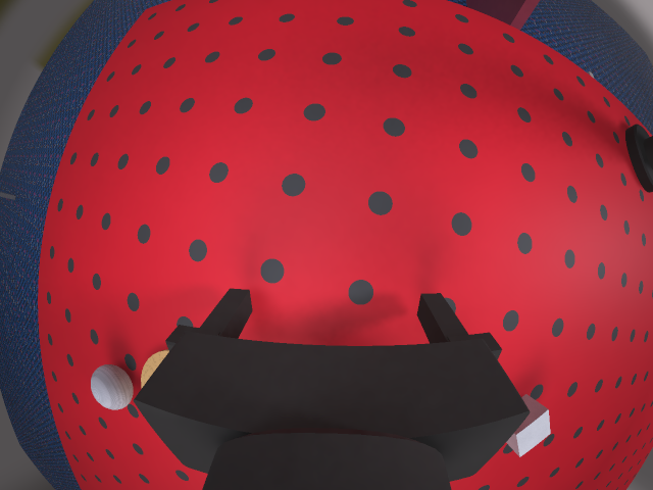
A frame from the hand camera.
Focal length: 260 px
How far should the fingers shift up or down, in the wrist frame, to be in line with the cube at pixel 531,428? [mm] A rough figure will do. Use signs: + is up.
-80

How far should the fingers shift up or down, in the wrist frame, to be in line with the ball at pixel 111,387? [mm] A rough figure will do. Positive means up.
-69

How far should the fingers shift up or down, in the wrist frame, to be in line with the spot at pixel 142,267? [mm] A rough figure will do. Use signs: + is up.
6

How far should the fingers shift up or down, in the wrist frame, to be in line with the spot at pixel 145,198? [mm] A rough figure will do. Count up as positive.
57

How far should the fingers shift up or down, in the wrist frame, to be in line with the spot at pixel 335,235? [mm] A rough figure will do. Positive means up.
31

